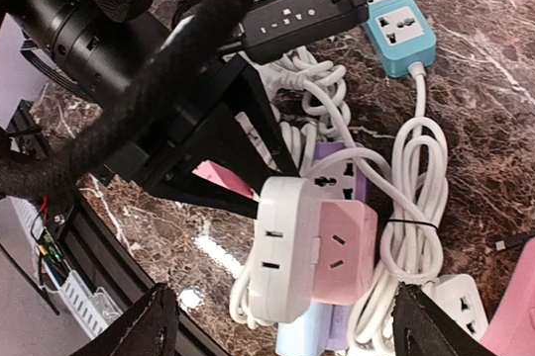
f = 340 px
Scanning the image left to right, which of the white plug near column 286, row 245 or the blue power strip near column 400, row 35 would the arm reach last?
=> the blue power strip
Horizontally speaking, is the blue power strip between the white plug and the right edge of the image?
=> yes
Would a camera move just long enough to touch the blue power strip be too short to touch the white plug?
=> no
With +z pointing forward from the camera, does the white plug have the lesser z coordinate compared with the blue power strip?
=> yes
After rotating the image 180 degrees, would the blue power strip be shown lower than the white plug?
=> yes
